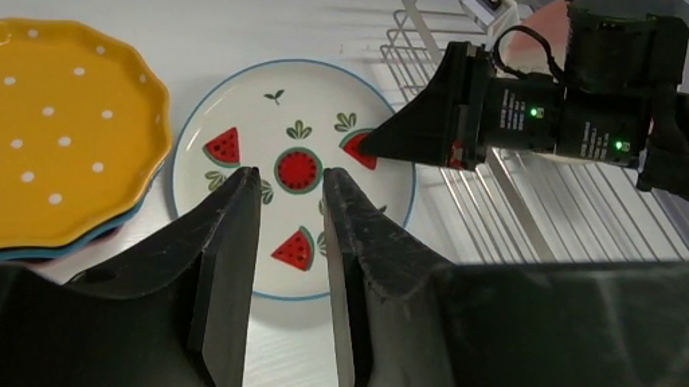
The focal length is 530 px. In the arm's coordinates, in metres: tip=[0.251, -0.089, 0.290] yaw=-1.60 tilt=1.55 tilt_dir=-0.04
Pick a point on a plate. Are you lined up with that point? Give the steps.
Plate: at (24, 132)
Spot straight below the gripper: (132, 377)
Offset right in the picture: about -0.110 m
Offset up in the picture: about 0.141 m
Picture right, in the arm's axes = (cos(yaw), sin(yaw)) = (cos(-1.60), sin(-1.60)) = (-0.029, -1.000)
Picture up, in the arm's axes = (-sin(yaw), cos(yaw)) = (1.000, -0.029)
Move = offset right * picture right + offset up * picture up = -0.110 * (-0.029, -1.000) + 0.141 * (1.000, -0.029) = (0.144, 0.106) m
New position = tip + move = (0.251, -0.089) + (0.144, 0.106) = (0.395, 0.017) m
Length of the move = sqrt(0.144^2 + 0.106^2) = 0.179 m
Lined up (within 0.02 m)? 0.179 >= 0.02, so no
